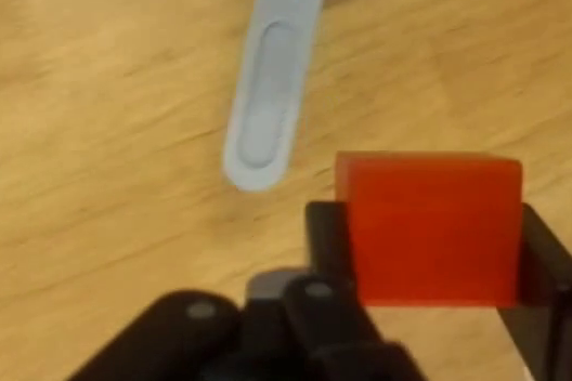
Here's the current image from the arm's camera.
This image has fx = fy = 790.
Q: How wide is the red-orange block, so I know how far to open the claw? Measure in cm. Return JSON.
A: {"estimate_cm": 3.3}
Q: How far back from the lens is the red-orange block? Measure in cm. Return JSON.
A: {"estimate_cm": 15.7}
